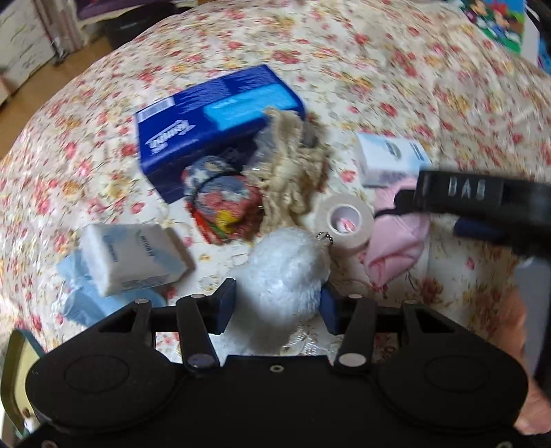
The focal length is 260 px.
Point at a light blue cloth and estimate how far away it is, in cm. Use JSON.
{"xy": [86, 307], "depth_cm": 14.3}
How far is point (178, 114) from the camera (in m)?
0.20
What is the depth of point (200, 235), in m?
0.21
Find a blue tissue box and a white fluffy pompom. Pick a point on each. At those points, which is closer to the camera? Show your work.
Blue tissue box: at (217, 117), depth: about 19.8 cm
White fluffy pompom: at (286, 271), depth: about 12.4 cm
Depths: 12.4 < 19.8
Closer: white fluffy pompom
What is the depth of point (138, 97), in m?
0.29
